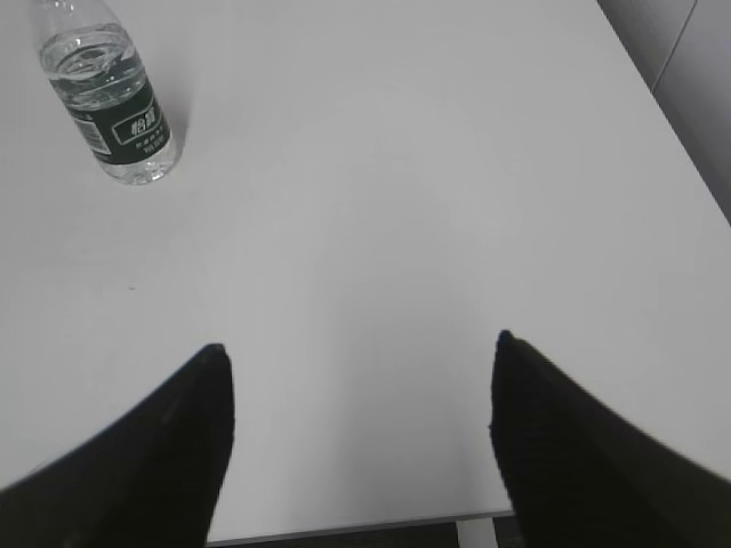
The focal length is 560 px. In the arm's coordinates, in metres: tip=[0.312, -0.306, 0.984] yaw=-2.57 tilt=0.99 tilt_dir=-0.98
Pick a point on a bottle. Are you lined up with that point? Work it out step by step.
Bottle: at (93, 65)
Going straight down, the gripper lands at: (368, 515)
Gap right in the image ≈ -0.171 m
Gap up in the image ≈ 0.255 m
Image right, in the arm's axes = (cos(yaw), sin(yaw)) = (cos(-2.57), sin(-2.57)) = (-0.841, -0.541)
Image up, in the arm's axes = (-sin(yaw), cos(yaw)) = (0.541, -0.841)
Move = gap right × image right + gap up × image up = -0.171 × (-0.841, -0.541) + 0.255 × (0.541, -0.841) = (0.282, -0.122) m
Goal = tip + move = (0.312, -0.306) + (0.282, -0.122) = (0.594, -0.428) m
Distance to move = √(0.282² + (-0.122)²) = 0.307 m
Lined up (within 0.02 m)? 0.307 ≥ 0.02, so no
